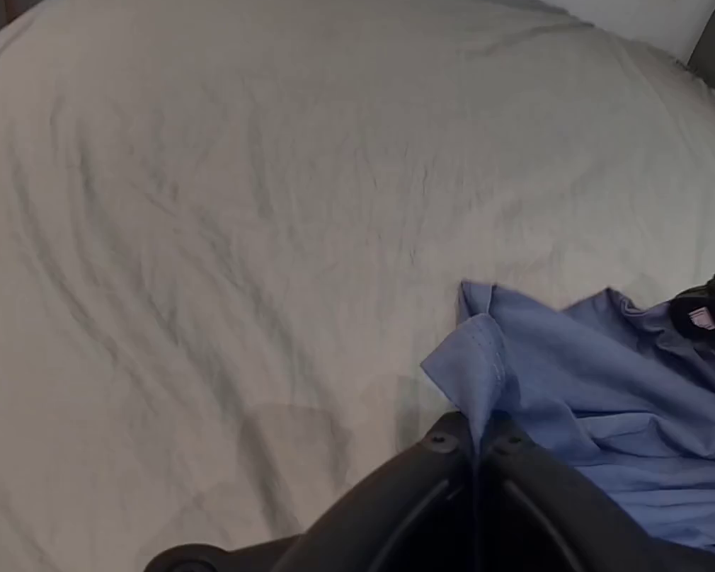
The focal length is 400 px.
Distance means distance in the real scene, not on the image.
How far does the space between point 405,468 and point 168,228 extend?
0.914 ft

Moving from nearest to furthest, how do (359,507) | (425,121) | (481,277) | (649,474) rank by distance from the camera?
(359,507), (649,474), (481,277), (425,121)

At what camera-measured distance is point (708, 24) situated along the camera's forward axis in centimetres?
77.4

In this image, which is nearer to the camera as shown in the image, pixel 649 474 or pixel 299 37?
pixel 649 474

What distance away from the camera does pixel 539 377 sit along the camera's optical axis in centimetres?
23.0

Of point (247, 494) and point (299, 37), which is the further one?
point (299, 37)

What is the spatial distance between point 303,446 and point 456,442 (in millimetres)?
147

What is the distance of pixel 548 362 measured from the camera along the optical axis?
0.236 m

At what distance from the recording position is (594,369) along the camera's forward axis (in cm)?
22.3

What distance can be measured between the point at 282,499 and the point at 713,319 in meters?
0.287

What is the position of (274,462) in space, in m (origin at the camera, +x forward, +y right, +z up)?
(0.212, -0.050, -0.096)

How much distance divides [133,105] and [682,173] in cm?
72.8

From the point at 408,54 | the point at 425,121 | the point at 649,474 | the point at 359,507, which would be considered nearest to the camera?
the point at 359,507

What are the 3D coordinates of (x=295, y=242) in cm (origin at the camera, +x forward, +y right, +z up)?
(30.1, -4.7, 3.1)

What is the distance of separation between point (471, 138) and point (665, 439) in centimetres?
34.8

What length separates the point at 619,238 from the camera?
1.090 feet

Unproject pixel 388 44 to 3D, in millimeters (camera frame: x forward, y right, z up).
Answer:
(537, 28, 360)

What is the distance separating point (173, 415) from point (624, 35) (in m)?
1.501

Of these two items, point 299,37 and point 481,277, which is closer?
point 481,277

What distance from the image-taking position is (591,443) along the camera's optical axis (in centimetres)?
19.9

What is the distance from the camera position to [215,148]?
35.7 centimetres

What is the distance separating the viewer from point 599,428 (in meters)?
0.203

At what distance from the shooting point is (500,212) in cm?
33.8
